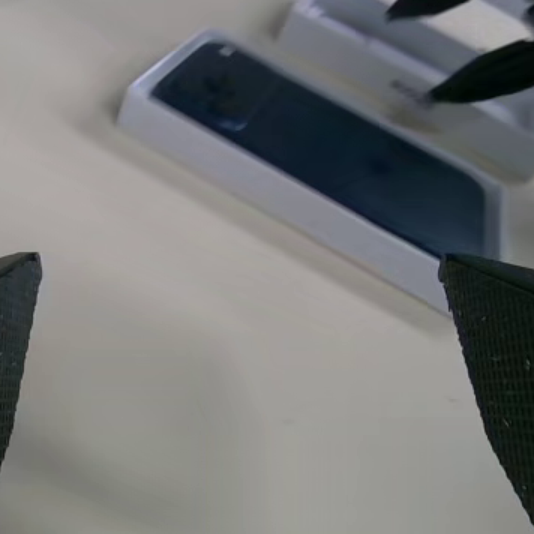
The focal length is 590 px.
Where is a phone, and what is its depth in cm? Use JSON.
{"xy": [203, 90], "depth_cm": 26.4}
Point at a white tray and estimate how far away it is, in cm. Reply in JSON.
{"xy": [335, 30], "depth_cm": 36.5}
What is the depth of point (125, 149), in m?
0.256
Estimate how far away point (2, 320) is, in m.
0.085
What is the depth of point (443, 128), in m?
0.371
